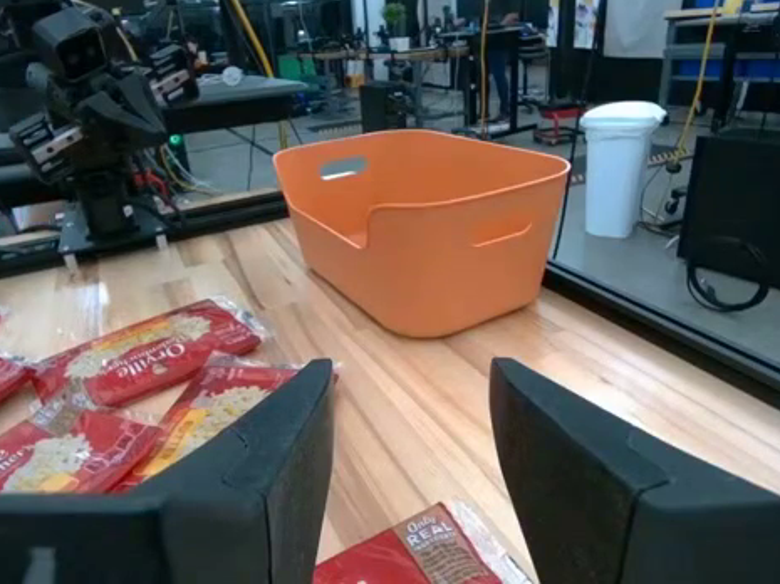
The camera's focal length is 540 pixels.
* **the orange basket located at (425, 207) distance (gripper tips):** 279 millimeters.
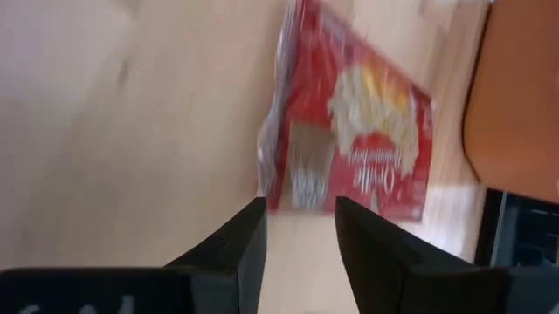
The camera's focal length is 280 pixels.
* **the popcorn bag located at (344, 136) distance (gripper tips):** 63 millimeters.
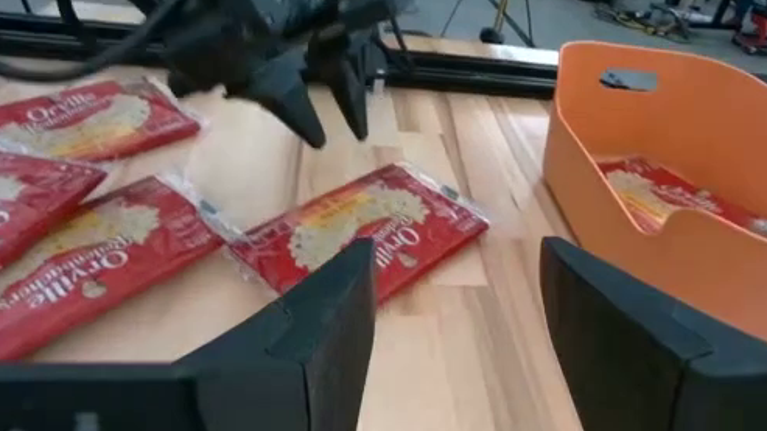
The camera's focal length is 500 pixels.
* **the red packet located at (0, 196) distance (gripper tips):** 346 millimeters.
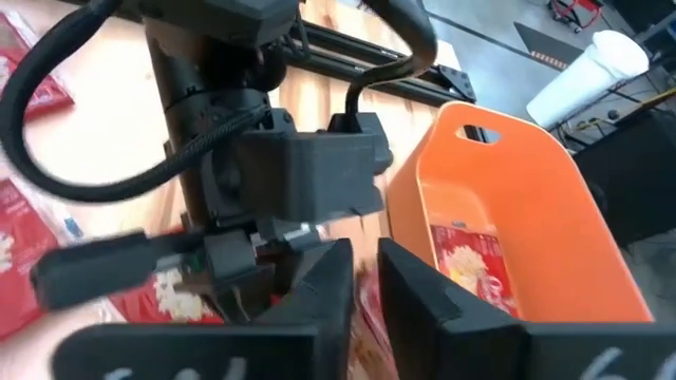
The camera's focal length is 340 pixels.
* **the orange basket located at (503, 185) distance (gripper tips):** 369 millimeters.
